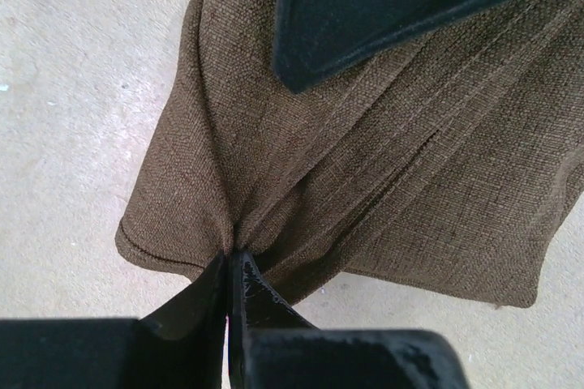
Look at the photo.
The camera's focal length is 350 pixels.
Operator: Does the cloth at x=401, y=176 lie on the left-hand or right-hand side of the gripper?
Robot: Right.
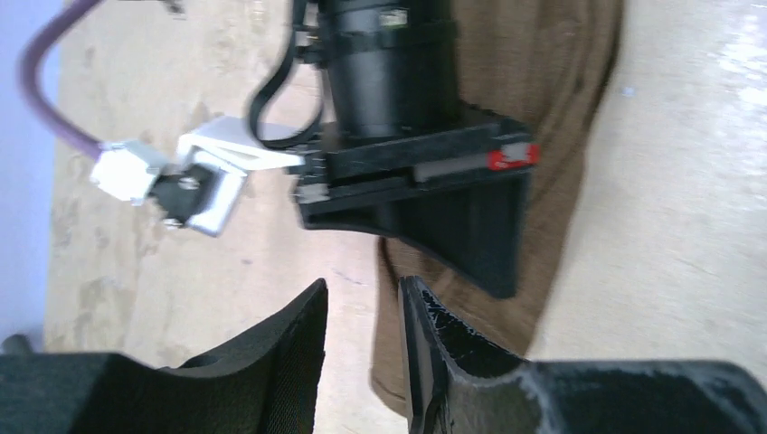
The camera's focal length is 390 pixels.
Operator: Does the cloth at x=539, y=44 lie on the left-hand or right-hand side of the gripper?
Robot: Right.
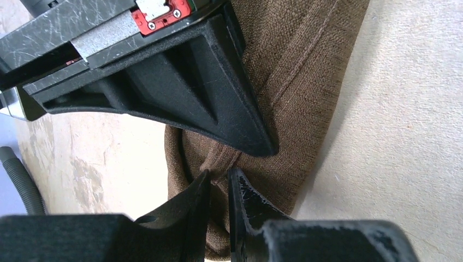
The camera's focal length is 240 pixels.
Operator: Does the brown woven cloth napkin at x=300, y=32 lie on the left-hand or right-hand side of the gripper?
Robot: Right.
